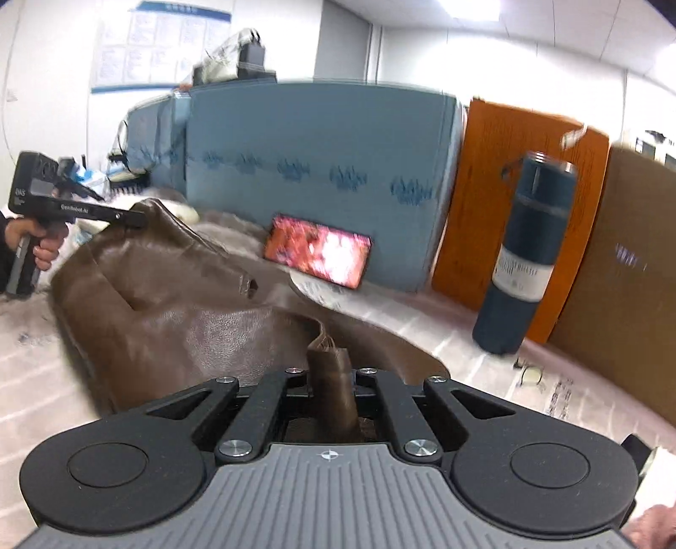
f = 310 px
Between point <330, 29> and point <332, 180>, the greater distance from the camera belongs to point <330, 29>.
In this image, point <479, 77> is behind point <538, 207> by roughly two hundred forty-eight centimetres.
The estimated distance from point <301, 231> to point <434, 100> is twenty-five centimetres.
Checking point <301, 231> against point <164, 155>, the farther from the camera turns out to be point <164, 155>.
